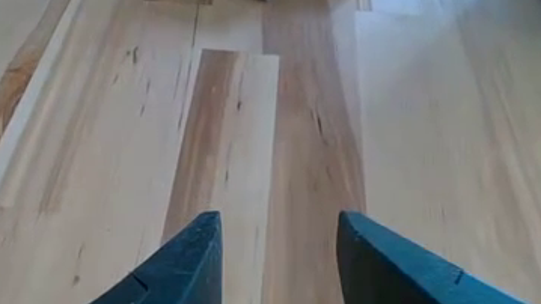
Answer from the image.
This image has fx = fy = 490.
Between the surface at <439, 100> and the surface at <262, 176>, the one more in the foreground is the surface at <262, 176>.
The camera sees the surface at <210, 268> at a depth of 8.4 centimetres.
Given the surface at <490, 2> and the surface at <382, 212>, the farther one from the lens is the surface at <490, 2>.
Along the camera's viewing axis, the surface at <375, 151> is 24.2 centimetres out.
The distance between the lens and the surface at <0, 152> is 22.3 centimetres.
